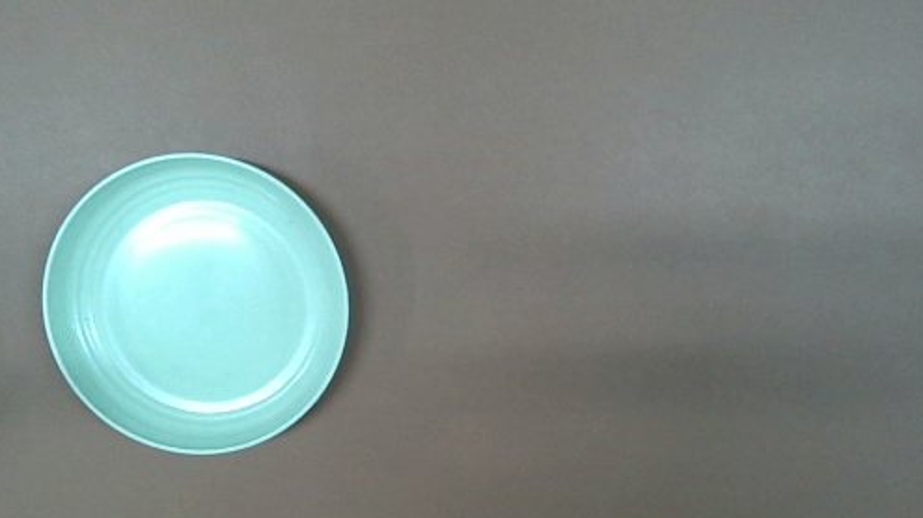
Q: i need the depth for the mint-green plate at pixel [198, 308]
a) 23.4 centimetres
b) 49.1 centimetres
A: b
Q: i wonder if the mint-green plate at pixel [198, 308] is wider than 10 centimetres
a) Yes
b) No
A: a
